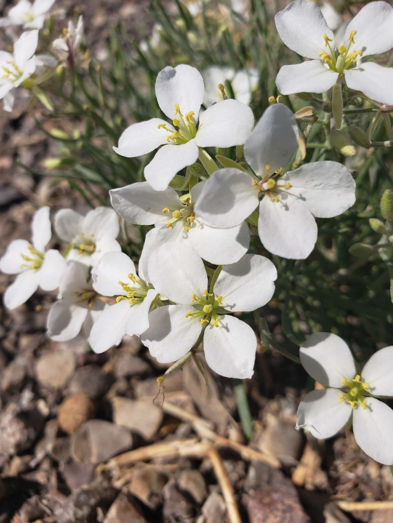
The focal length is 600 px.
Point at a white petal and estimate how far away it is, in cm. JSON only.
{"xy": [322, 188], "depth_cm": 9.2}
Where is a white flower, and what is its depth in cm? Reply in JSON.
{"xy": [277, 191], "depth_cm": 9.4}
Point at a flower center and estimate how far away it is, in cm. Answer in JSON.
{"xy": [341, 55], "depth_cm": 9.8}
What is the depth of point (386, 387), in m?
0.100
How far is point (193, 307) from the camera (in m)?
0.099
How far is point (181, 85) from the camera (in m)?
0.101
